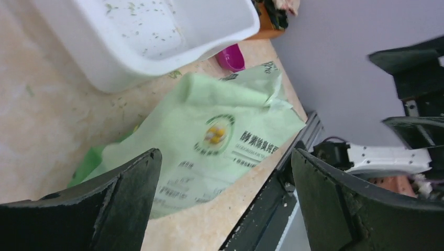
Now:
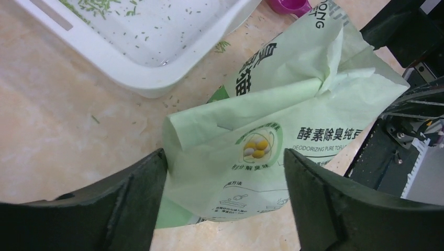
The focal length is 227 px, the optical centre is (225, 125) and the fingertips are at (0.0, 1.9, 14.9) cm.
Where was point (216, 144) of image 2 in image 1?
[199, 112]
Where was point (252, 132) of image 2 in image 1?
[218, 118]
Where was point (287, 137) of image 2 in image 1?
[235, 135]
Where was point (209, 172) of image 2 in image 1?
[180, 140]
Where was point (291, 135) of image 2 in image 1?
[238, 134]
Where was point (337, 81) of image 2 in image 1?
[274, 102]
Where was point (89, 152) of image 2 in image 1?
[8, 122]
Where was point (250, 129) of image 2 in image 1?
[219, 113]
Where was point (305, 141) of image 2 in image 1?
[245, 143]
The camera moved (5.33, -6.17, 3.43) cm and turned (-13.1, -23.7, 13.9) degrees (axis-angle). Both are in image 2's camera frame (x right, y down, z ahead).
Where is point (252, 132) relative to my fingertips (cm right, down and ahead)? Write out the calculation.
Match in image 1: (218, 118)
Lens distortion: small
With the camera's turn undone = (218, 118) rotated by (13.1, 23.7, -13.9) degrees = (309, 52)
Shift in y = 52 - 132 = -80 px
Pixels from centre = 52 - 125 = -73 px
Depth = (focal length × move down - pixels from centre × move ahead) / shift = (227 × (-6.17) - (-73) × 3.43) / (-80) = (-1400.59 - (-250.39)) / (-80) = -1150.2 / (-80) = 14.4 cm
Right of the camera = (x - centre x) × depth / focal length = (252 - 225) × 14.4 / 227 = 1.7 cm
Down from the camera = (y - centre y) × depth / focal length = (132 - 125) × 14.4 / 227 = 0.4 cm
Offset = (right, down, depth) - fingertips = (1.7, 0.4, 14.4) - (0.0, 1.9, 14.9) = (1.7, -1.5, -0.5) cm
If I closed now, would that point be between the fingertips? maybe
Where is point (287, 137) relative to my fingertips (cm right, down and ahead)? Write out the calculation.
Match in image 1: (235, 135)
Lens distortion: small
With the camera's turn undone = (235, 135) rotated by (13.1, 23.7, -13.9) degrees = (333, 65)
Shift in y = 65 - 137 = -72 px
Pixels from centre = 65 - 125 = -60 px
Depth = (focal length × move down - pixels from centre × move ahead) / shift = (227 × (-6.17) - (-60) × 3.43) / (-72) = (-1400.59 - (-205.8)) / (-72) = -1194.79 / (-72) = 16.6 cm
Right of the camera = (x - centre x) × depth / focal length = (287 - 225) × 16.6 / 227 = 4.5 cm
Down from the camera = (y - centre y) × depth / focal length = (137 - 125) × 16.6 / 227 = 0.9 cm
Offset = (right, down, depth) - fingertips = (4.5, 0.9, 16.6) - (0.0, 1.9, 14.9) = (4.5, -1.0, 1.7) cm
If I closed now, would that point be between the fingertips? no
